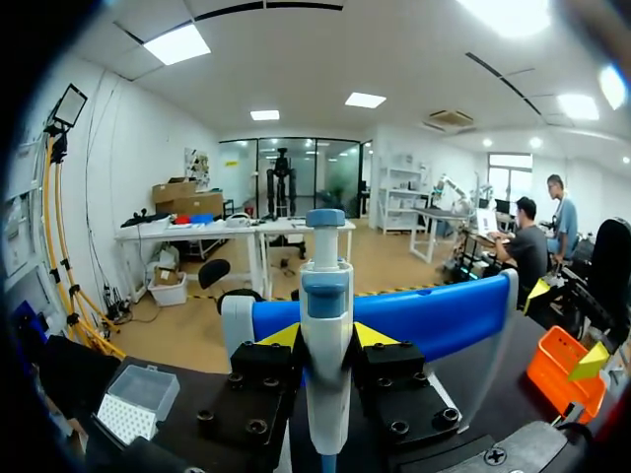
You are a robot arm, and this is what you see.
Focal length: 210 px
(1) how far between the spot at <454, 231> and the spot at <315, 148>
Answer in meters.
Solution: 4.168 m or so.
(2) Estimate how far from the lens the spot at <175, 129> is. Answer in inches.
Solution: That's 97.6 in.
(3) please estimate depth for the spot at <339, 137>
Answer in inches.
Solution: It's roughly 207.6 in from the lens.
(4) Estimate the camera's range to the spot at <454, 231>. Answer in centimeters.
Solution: I'd say 423.1 cm.
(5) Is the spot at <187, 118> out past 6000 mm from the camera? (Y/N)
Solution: N
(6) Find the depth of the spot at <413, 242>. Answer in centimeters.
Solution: Maybe 328.0 cm.
